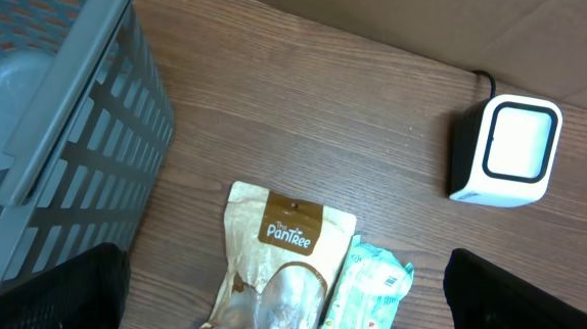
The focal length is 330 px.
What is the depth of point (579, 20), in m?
0.335
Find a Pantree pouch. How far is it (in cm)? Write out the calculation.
Position in the image: (288, 233)
Edges: (228, 256), (333, 282)
Apparent size = sqrt((333 - 228)**2 + (282 - 256)**2) = 108 px
Physical size ~ 12.2 cm
Depth = focal length * physical size / apparent size = 330 * 12.2 / 108 = 37.3 cm
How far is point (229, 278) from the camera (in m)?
0.372
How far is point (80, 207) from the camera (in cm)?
22.0
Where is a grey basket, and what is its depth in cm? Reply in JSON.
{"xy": [65, 115], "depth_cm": 14.9}
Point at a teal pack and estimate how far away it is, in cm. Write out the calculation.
Position in the image: (375, 281)
Edges: (337, 280), (399, 302)
Apparent size = sqrt((399 - 337)**2 + (302 - 280)**2) = 66 px
Physical size ~ 7.6 cm
Depth = focal length * physical size / apparent size = 330 * 7.6 / 66 = 38.0 cm
